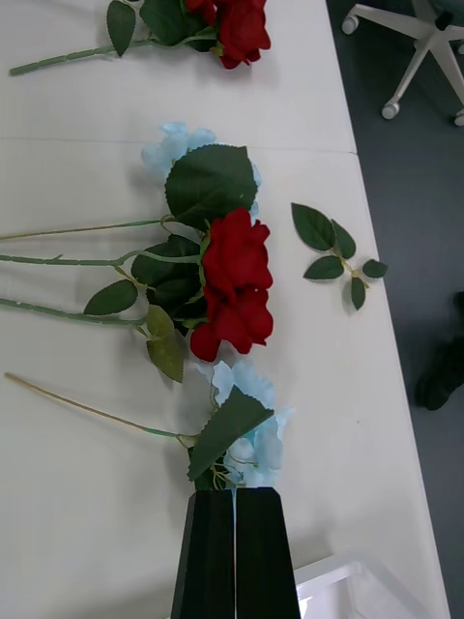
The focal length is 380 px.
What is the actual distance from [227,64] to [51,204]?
294 millimetres

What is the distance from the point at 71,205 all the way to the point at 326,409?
0.38 m

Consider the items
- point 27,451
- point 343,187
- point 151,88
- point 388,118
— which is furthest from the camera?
point 388,118

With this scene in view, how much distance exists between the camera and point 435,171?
63.48 inches

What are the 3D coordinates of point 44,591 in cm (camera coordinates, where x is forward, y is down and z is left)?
(34.6, 25.8, 16.7)

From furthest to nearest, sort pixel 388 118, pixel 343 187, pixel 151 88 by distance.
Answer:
pixel 388 118
pixel 343 187
pixel 151 88

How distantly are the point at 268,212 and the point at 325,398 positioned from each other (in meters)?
0.24

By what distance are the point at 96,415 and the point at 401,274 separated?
1.40 metres

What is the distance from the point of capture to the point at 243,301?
0.37 meters

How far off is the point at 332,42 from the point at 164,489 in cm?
65.3

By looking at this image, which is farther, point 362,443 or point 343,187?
point 343,187

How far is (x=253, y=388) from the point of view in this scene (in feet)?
1.23

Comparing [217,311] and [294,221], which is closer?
[217,311]

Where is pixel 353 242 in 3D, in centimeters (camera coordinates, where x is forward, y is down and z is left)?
(51.0, -9.2, -17.0)

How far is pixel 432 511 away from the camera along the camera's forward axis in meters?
1.40

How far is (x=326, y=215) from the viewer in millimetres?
510

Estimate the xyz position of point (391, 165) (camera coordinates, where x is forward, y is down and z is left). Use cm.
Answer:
(153.8, -59.1, -67.2)

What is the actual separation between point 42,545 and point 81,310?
8.82 inches

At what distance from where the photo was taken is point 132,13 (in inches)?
17.10

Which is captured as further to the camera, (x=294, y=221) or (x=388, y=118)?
(x=388, y=118)

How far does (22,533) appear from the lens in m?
0.35

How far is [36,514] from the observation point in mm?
353

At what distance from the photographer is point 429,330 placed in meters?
1.49
